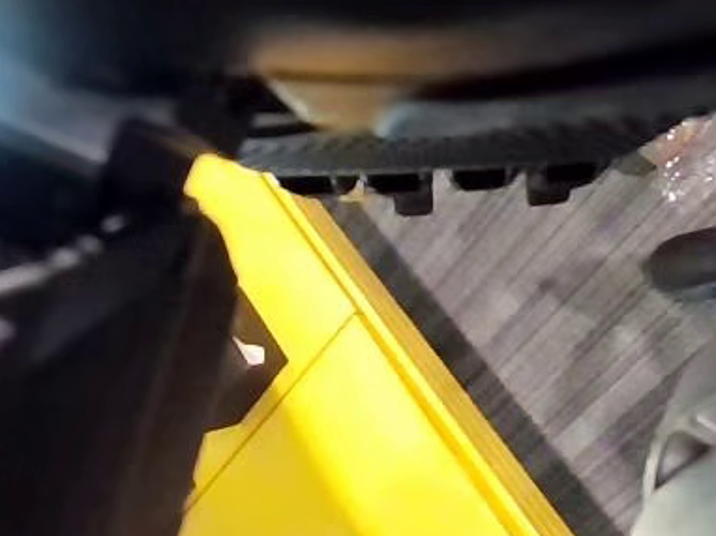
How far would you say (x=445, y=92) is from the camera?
58mm

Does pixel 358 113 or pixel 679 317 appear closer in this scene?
pixel 358 113

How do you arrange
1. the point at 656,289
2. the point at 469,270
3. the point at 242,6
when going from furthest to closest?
the point at 469,270 → the point at 656,289 → the point at 242,6

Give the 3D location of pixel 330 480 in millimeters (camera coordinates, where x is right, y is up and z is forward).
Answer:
(-25, -204, 535)

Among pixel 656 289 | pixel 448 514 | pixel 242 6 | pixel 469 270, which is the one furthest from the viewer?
pixel 469 270

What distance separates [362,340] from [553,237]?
269 mm

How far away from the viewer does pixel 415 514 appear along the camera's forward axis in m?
0.48

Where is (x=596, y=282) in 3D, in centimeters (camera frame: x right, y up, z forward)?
(26.1, -1.7, 60.9)

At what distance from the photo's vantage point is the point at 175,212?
56 mm

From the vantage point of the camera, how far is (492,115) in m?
0.06

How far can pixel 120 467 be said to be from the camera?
5.2 centimetres

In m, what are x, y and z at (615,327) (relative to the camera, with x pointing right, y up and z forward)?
(0.276, -0.065, 0.597)

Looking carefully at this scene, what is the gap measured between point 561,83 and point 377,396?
1.539 feet

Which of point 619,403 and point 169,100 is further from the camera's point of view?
point 619,403

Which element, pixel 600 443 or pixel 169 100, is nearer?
pixel 169 100

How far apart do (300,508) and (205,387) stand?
547 millimetres

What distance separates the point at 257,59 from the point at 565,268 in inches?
24.70

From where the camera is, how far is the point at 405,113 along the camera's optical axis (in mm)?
63

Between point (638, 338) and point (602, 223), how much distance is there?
0.13 m

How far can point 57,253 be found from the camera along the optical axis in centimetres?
4.6

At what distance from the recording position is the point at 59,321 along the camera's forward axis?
4.5 centimetres

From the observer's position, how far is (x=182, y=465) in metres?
0.06

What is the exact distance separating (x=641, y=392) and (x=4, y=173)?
0.64 metres
